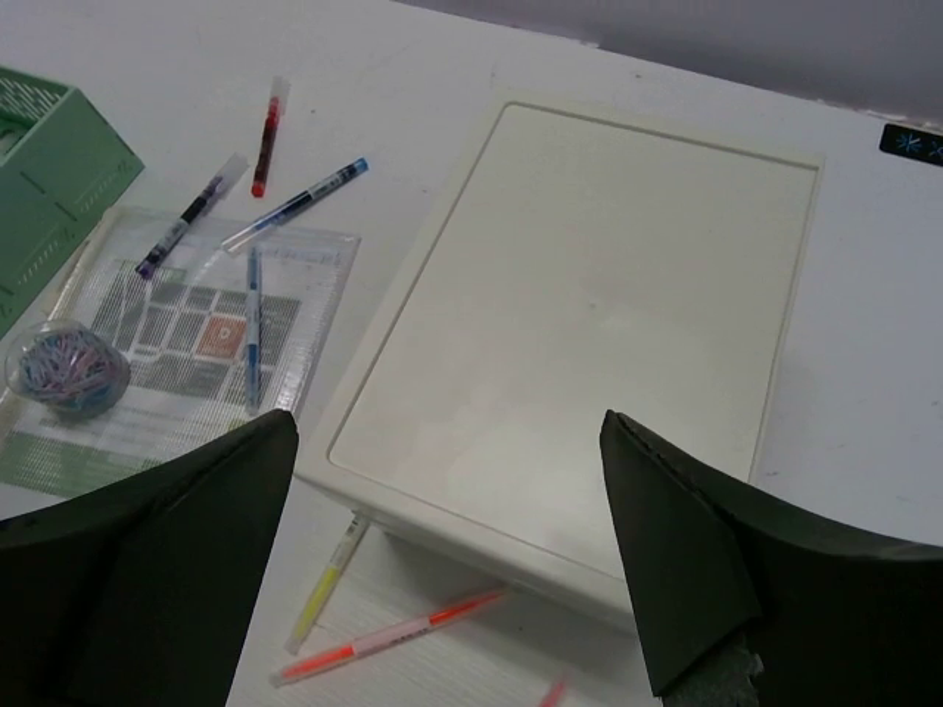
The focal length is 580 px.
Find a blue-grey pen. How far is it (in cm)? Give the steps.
Location: (326, 187)
Opposite edges: (225, 249), (366, 161)
Span in pixels = √((366 - 225)² + (249 - 161)²) = 166 px
True span ≈ 14.2 cm
Distance = focal length · true span / span in pixels = 580 · 14.2 / 166 = 49.6 cm
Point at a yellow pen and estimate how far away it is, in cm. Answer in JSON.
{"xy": [332, 567], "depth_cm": 36.7}
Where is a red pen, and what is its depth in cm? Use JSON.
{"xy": [280, 87], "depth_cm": 56.3}
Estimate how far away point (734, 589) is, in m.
0.08
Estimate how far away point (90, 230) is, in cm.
51.1
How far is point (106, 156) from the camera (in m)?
0.50
